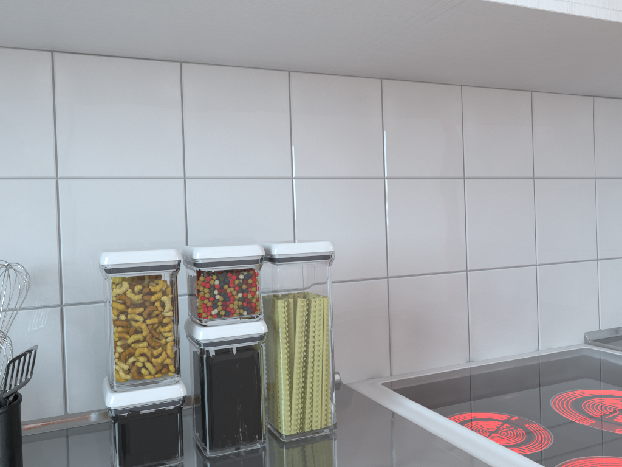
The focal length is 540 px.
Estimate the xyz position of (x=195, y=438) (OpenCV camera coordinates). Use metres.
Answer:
(-0.13, 0.28, 0.71)

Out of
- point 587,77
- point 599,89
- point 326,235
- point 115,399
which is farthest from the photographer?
point 599,89

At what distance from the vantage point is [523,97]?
3.74ft

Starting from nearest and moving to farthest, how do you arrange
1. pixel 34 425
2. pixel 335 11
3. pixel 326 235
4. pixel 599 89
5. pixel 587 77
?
pixel 335 11 < pixel 34 425 < pixel 326 235 < pixel 587 77 < pixel 599 89

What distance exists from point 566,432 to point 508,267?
465 mm

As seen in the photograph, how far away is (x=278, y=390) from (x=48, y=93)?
0.53 m

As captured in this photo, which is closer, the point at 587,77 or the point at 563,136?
the point at 587,77

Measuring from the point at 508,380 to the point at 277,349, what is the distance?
0.47 metres

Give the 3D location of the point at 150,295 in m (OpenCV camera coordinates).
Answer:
(-0.17, 0.08, 0.63)

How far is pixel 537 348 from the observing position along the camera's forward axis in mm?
1153

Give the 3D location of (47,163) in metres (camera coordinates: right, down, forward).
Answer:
(-0.36, -0.09, 0.78)

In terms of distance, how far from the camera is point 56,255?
0.79 m

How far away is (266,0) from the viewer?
633 millimetres

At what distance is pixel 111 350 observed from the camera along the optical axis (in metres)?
0.62

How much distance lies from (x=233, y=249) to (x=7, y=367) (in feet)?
0.90

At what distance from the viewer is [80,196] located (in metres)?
0.80

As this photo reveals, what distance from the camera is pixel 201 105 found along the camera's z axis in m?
0.87

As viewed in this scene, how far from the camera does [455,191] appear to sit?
1.07 meters

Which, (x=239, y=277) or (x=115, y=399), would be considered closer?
(x=115, y=399)

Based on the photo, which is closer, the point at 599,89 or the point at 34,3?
the point at 34,3

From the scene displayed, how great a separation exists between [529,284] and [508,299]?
65 millimetres

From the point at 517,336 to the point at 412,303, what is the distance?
28 centimetres

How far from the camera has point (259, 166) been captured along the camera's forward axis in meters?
0.91
